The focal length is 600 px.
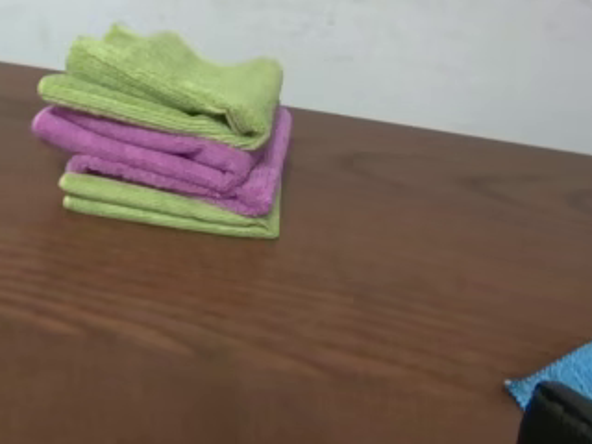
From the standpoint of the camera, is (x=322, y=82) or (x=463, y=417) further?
(x=322, y=82)

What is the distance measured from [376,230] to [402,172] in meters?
0.104

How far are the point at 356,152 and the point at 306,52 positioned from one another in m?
0.147

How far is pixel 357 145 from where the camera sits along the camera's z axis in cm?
57.5

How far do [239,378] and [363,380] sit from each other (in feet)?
0.222

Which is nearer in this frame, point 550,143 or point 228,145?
point 228,145

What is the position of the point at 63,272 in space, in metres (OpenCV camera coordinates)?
(-0.143, 0.031, 0.359)

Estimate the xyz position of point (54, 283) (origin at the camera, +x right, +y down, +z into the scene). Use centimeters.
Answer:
(-14.5, 3.7, 35.0)

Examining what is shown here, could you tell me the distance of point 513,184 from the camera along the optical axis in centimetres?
56.0

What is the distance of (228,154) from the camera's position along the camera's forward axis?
0.386 meters

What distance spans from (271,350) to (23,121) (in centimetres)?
32.7

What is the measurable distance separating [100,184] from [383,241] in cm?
20.6

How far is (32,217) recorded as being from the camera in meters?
0.399

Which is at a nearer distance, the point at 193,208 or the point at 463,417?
the point at 463,417

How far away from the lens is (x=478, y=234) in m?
0.477

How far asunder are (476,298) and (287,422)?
0.562 ft

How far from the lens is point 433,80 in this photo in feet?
2.108

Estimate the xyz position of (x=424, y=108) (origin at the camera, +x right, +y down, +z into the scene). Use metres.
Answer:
(0.137, -0.123, 0.658)

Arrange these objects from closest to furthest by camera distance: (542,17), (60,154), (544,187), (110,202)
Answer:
1. (110,202)
2. (60,154)
3. (544,187)
4. (542,17)

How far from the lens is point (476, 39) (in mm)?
620

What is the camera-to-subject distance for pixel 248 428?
0.963 feet

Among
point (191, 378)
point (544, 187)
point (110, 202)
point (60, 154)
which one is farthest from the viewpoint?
point (544, 187)

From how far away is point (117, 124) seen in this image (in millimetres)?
387
